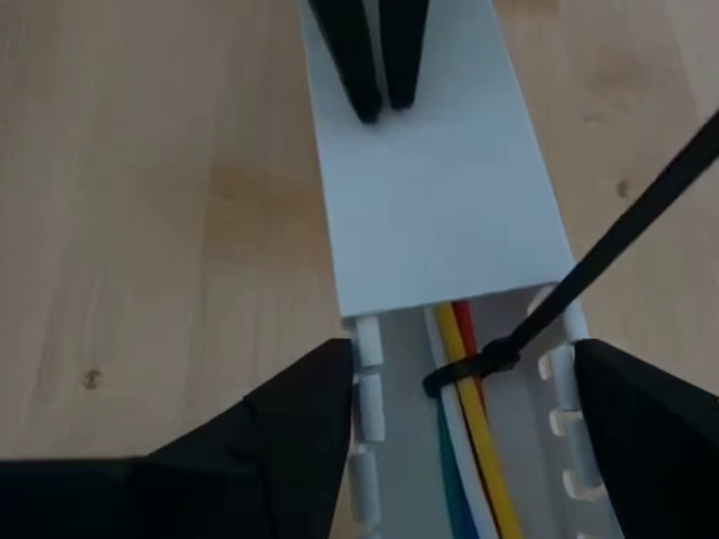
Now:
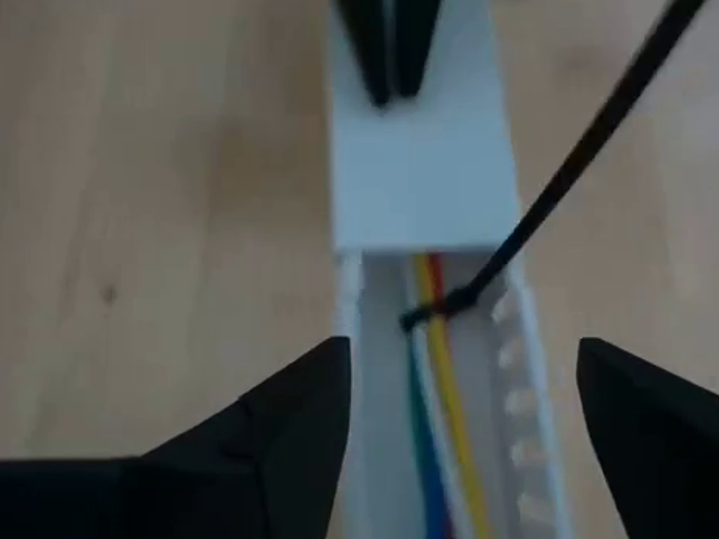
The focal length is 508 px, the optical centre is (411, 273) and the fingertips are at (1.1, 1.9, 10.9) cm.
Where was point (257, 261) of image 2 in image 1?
[256, 322]
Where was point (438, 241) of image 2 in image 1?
[462, 295]
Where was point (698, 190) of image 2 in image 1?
out of view
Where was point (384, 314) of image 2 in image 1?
[408, 375]
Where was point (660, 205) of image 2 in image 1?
out of view
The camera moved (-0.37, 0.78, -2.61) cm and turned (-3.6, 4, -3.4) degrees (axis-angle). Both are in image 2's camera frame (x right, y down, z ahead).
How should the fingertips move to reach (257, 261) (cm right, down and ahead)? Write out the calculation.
Same point in image 1: (256, 322)
Lens distortion: small
Without the rotation = (256, 322) rotated by (3.6, -4, 3.4) degrees = (215, 280)
Parallax in x = 215 − 257 = -42 px
Pixels from centre = 215 − 411 = -196 px
Depth = (focal length × move right − pixels from centre × move ahead) / parallax = (508 × (-0.37) − (-196) × (-2.61)) / (-42) = (-187.96 − 511.56) / (-42) = -699.52 / (-42) = 16.7 cm
Right of the camera = (x − centre x) × depth / focal length = (257 − 411) × 16.7 / 508 = -5.1 cm
Down from the camera = (y − centre y) × depth / focal length = (261 − 273) × 16.7 / 508 = -0.4 cm
Offset = (right, down, depth) − fingertips = (-5.1, -0.4, 16.7) − (1.1, 1.9, 10.9) = (-6.2, -2.3, 5.8) cm
If I closed now, would that point be between the fingertips? no
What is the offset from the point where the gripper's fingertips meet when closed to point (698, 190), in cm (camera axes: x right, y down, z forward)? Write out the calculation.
Same point in image 1: out of view, so can't triangulate
Estimated depth ≈ 20.1 cm
Right of the camera = (x − centre x) × depth / focal length = (698 − 411) × 20.1 / 508 = 11.4 cm
Down from the camera = (y − centre y) × depth / focal length = (190 − 273) × 20.1 / 508 = -3.3 cm
Offset = (right, down, depth) − fingertips = (11.4, -3.3, 20.1) − (1.1, 1.9, 10.9) = (10.3, -5.2, 9.2) cm
If I closed now, would that point be between the fingertips? no
